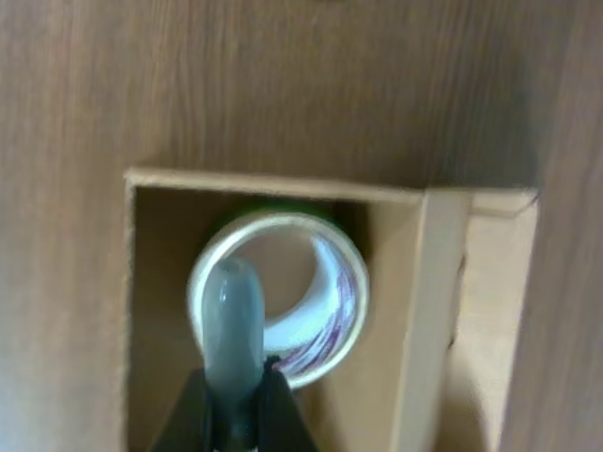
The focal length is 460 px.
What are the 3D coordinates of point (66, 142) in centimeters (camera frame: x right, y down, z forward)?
(-13.6, -4.9, 25.0)

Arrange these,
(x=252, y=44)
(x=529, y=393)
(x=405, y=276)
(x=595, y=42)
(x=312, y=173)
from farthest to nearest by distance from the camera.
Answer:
(x=529, y=393)
(x=595, y=42)
(x=312, y=173)
(x=252, y=44)
(x=405, y=276)

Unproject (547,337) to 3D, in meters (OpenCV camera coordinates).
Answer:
(0.192, 0.088, 0.390)

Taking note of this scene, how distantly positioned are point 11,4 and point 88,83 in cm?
5.7

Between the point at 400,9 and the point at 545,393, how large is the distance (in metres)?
0.32

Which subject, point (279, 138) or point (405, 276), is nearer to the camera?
point (405, 276)

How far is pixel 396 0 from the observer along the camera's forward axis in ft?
1.01

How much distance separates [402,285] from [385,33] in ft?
0.56

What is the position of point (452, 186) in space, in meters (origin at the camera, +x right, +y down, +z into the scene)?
(0.106, -0.028, 0.342)

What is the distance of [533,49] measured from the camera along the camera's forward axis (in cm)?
34.8

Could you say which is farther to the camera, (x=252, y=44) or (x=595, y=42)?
(x=595, y=42)

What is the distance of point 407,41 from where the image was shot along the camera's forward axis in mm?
314

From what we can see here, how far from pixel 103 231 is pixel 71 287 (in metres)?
0.04

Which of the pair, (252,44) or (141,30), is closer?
(141,30)

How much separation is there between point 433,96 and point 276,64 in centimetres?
11.3

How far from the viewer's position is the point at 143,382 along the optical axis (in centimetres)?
28.1

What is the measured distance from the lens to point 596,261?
39.6 centimetres

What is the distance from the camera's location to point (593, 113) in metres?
0.37

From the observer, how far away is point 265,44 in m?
0.28

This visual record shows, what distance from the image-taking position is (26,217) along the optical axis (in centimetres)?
24.7

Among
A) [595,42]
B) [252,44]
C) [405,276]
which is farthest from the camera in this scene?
[595,42]

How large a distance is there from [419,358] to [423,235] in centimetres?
7.2

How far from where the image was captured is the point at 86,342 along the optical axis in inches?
10.62
